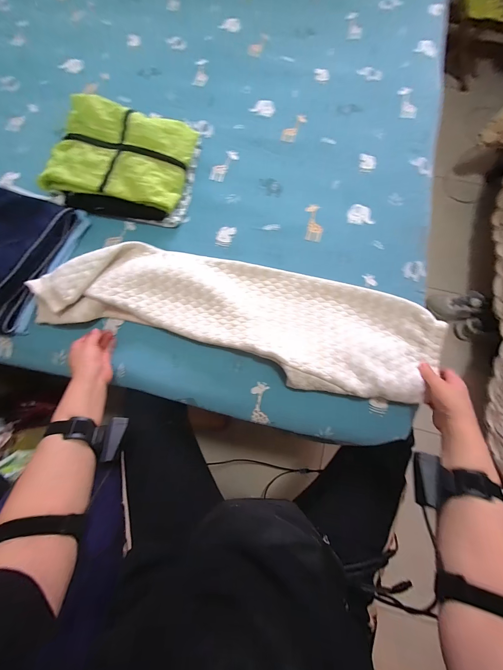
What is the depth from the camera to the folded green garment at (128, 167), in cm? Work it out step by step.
Edge pixels: (54, 145), (186, 186)
True span across the view ≈ 31.3 cm
Span in pixels = √((186 - 54)² + (186 - 145)²) = 138 px
Focal length ≈ 270 px
Depth = focal length · true span / span in pixels = 270 · 31.3 / 138 = 61.2 cm
